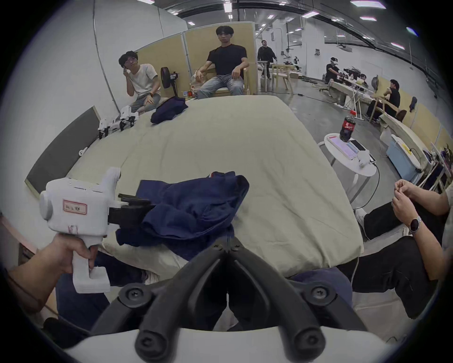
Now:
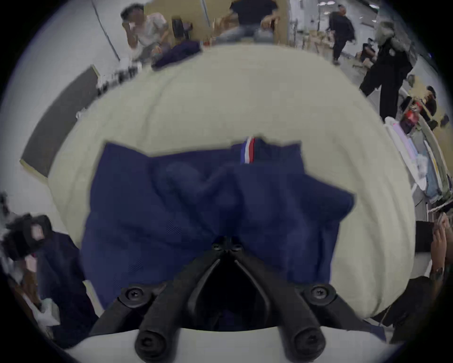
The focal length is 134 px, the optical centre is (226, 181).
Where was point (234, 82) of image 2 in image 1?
[211, 142]
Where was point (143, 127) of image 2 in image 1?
[160, 170]
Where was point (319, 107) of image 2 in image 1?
[257, 150]
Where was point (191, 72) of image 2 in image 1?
[184, 133]
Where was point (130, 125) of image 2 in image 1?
[150, 168]
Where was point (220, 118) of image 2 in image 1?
[204, 165]
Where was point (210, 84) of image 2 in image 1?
[197, 144]
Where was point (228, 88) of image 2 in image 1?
[207, 147]
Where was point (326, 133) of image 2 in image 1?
[258, 164]
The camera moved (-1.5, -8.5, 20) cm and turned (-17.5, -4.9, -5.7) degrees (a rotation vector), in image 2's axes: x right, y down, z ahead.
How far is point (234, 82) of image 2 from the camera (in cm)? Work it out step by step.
Same point in image 1: (211, 142)
Lens distortion: too large to triangulate
Estimated depth ≈ 25.5 cm
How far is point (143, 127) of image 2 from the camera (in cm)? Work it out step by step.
Same point in image 1: (160, 170)
Lens distortion: too large to triangulate
Estimated depth ≈ 22.8 cm
